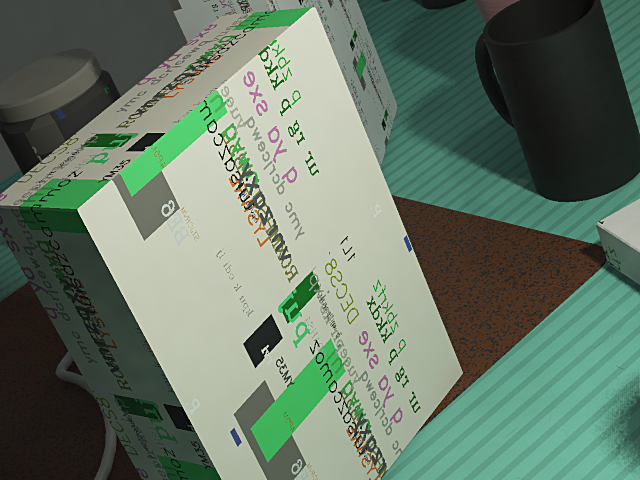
Input: is point (144, 379) further away than 30 centimeters from cam
Yes or no?
Output: yes
Input: So how far away from us is point (58, 364) in this picture?
Output: roughly 86 centimeters
Input: Order point (252, 35) and point (615, 289) by distance to the camera: which is closest?
Output: point (252, 35)
Input: what is distance of the mug seen at (561, 96) to the camera
Output: roughly 76 centimeters
Input: Looking at this photo, is point (231, 105) or point (71, 76) farther from where the picture was taken?
Output: point (71, 76)
Input: Say whether point (571, 108) is located less than 60 centimeters from the camera that shot this. Yes or no?
Output: no
Input: If you measured straight from point (231, 105) to the mug seen at (561, 96) with a ruler, what would you get?
Output: roughly 26 centimeters
